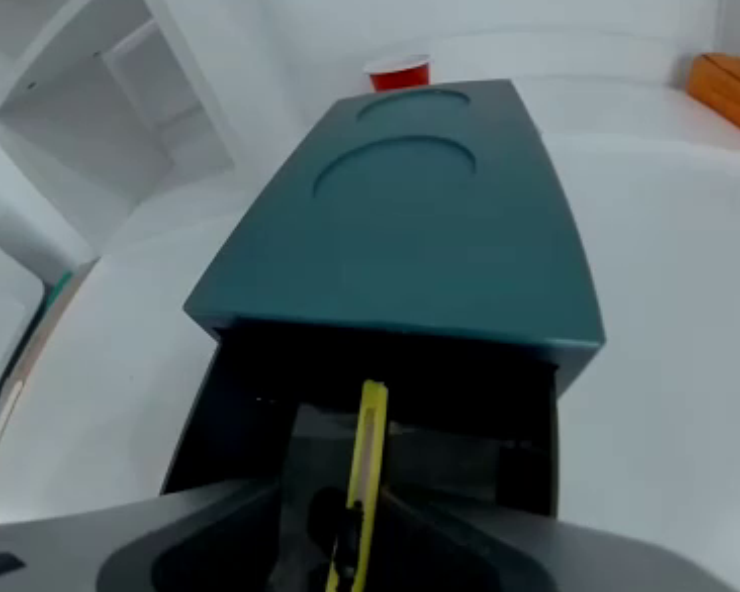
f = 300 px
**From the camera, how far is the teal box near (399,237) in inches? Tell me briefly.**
It's roughly 4.3in from the lens.

